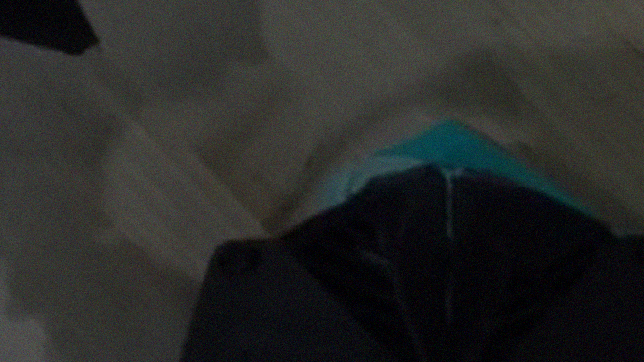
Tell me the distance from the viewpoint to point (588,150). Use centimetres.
30.6
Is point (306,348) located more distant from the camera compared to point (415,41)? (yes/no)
No.
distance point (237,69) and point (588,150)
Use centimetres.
13.5
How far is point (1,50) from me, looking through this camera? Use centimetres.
35.5
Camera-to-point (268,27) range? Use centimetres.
33.0
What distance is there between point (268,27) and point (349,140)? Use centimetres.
5.3
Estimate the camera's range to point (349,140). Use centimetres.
32.6
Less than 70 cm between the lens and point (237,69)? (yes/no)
Yes.
